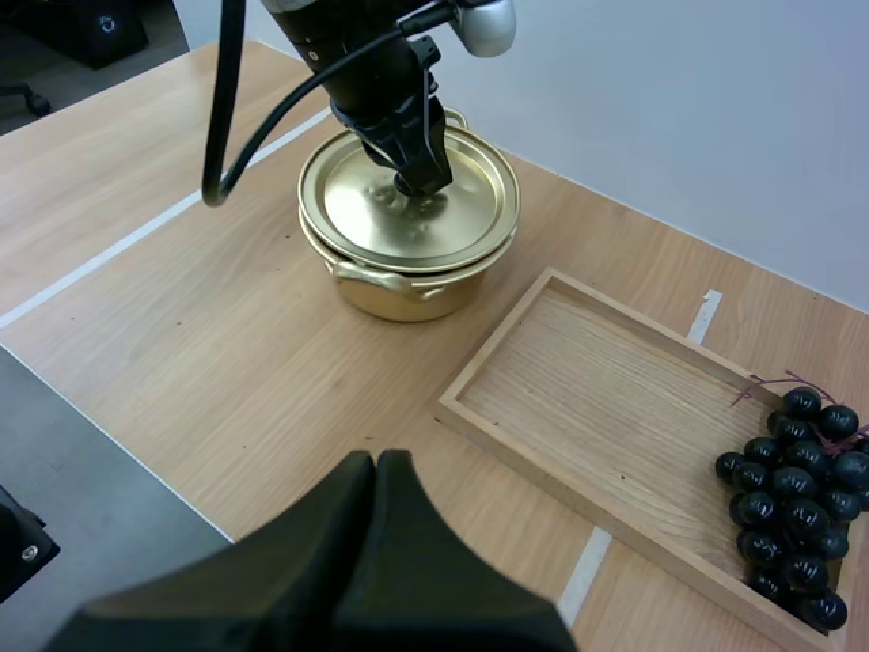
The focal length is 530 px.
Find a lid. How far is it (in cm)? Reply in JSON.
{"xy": [350, 204], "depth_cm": 39.5}
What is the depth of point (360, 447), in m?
0.359
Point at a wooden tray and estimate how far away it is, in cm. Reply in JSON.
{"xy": [607, 408], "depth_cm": 38.0}
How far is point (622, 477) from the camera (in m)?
0.349
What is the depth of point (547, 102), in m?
0.506
